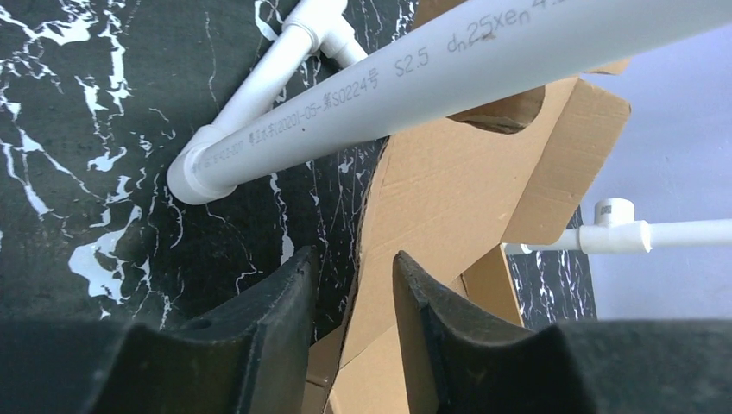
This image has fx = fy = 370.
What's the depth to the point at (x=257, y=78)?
27.0 cm
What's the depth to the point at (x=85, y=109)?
21.8 cm
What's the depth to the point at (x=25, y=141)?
19.8 cm
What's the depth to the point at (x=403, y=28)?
44.1 cm
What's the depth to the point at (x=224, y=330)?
6.8 cm
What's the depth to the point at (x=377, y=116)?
11.2 cm
